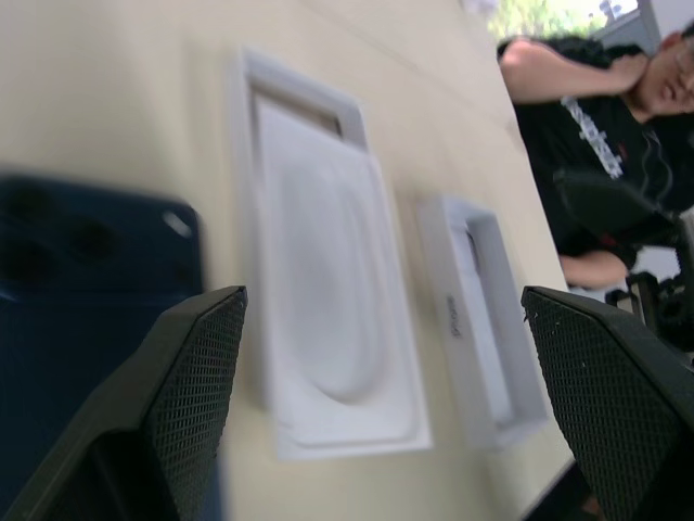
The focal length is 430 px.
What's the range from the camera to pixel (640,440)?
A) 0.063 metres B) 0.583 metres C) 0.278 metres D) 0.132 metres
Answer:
A
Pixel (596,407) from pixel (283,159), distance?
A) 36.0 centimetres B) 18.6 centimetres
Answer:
B
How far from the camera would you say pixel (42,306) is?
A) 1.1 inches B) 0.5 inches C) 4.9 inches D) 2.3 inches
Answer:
C
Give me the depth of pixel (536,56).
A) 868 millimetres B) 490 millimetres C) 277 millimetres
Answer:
A
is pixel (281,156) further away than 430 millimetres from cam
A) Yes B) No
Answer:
B
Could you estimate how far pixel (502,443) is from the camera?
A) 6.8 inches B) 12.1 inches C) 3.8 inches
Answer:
B
